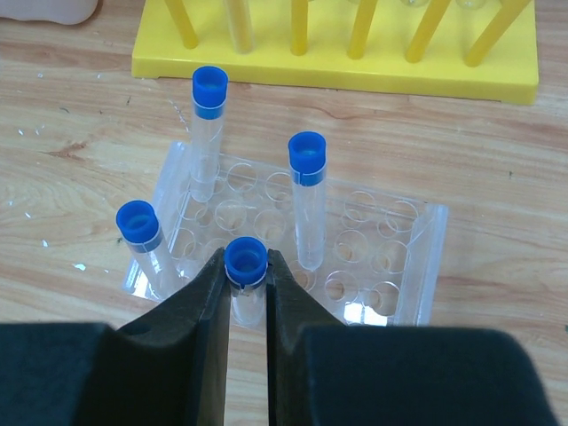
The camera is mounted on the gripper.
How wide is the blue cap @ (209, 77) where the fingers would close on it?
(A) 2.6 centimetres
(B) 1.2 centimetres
(B)
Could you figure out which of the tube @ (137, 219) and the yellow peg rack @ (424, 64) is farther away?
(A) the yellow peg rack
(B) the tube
(A)
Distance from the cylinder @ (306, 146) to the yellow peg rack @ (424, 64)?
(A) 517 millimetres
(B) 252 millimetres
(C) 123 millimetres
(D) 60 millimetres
(C)
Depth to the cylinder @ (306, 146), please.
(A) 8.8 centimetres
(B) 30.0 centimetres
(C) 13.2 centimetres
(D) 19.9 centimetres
(C)
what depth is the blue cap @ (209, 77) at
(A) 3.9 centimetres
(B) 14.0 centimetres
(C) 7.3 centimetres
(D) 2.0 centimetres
(B)
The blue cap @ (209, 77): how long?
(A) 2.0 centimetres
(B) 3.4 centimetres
(A)
